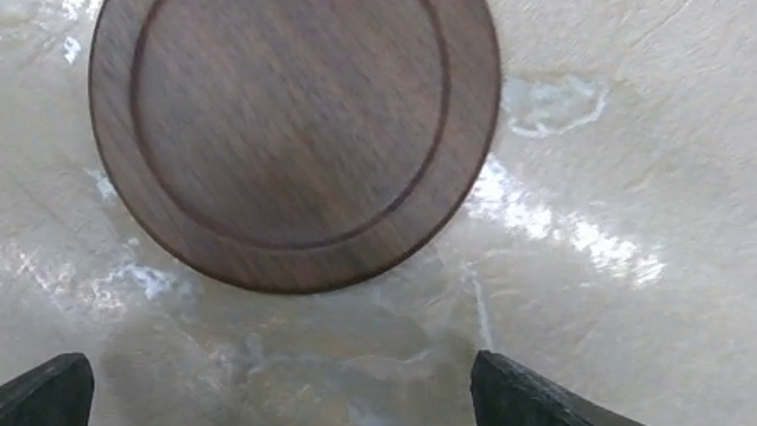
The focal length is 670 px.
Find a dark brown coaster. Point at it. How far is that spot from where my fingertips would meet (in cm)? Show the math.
Where the fingertips would meet: at (279, 369), depth ≈ 14.9 cm
Dark brown coaster: at (296, 68), depth ≈ 14.9 cm
Ahead = object depth − fingertip depth = 14.9 − 14.9 = 0.0 cm
Right of the fingertips ≈ 0.4 cm
Down from the fingertips ≈ -6.7 cm
Distance = √(ahead² + right² + down²) = √(0.0² + 0.4² + (-6.7)²) = 6.7 cm
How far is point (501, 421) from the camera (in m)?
0.131
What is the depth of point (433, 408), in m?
0.158
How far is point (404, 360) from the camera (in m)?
0.157
